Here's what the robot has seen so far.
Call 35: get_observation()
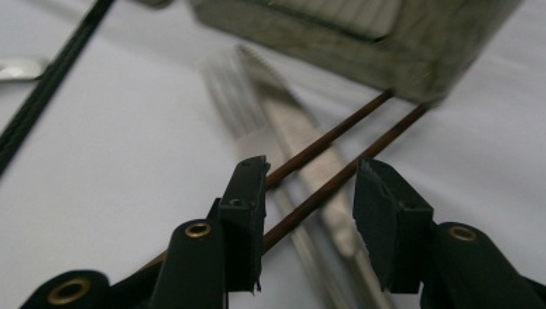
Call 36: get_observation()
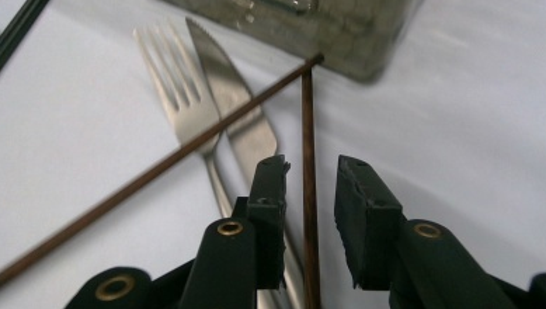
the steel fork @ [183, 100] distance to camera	0.155 m.
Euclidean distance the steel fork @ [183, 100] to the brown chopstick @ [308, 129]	0.065 m.
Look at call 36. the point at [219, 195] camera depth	0.135 m.
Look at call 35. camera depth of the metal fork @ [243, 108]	0.156 m.
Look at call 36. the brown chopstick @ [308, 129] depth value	0.142 m.
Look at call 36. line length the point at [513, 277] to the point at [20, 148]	0.230 m.
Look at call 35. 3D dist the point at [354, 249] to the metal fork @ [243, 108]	0.085 m.
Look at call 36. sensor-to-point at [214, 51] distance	0.164 m.
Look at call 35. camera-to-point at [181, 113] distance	0.159 m.
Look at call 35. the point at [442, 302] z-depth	0.062 m.
